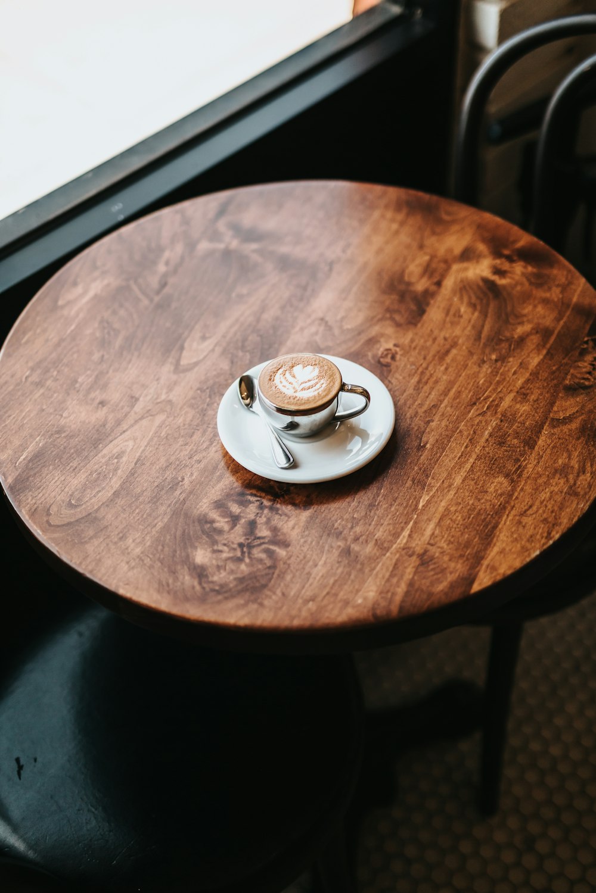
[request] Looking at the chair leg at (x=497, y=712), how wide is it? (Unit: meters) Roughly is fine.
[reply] Roughly 0.03 meters.
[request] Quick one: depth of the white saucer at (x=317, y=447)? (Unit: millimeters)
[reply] 857 millimeters from the camera.
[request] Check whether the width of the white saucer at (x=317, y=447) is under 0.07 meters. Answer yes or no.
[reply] no
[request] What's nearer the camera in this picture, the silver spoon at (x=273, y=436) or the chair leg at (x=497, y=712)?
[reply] The silver spoon is nearer.
